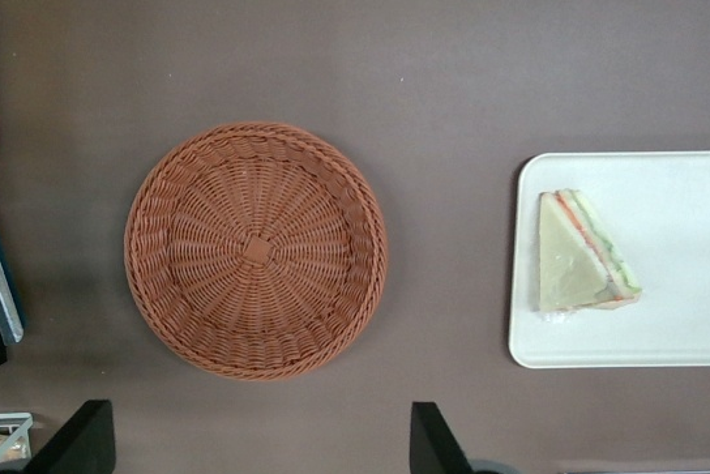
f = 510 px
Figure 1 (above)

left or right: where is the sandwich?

Right

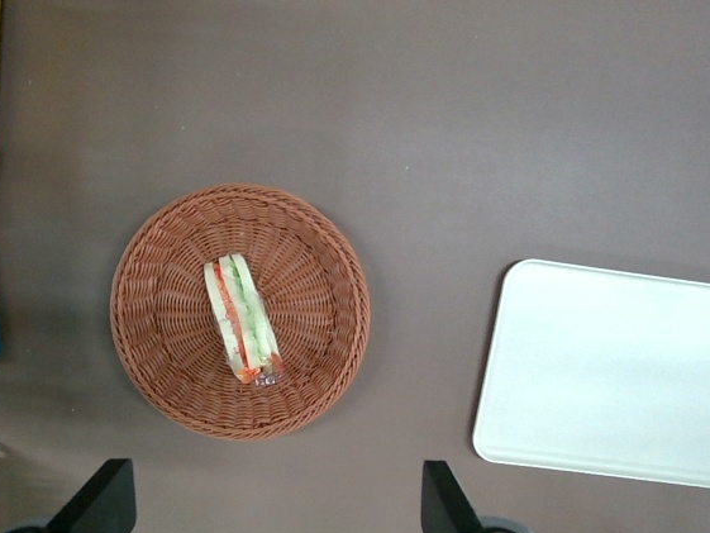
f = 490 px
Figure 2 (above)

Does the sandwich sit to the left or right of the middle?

Left

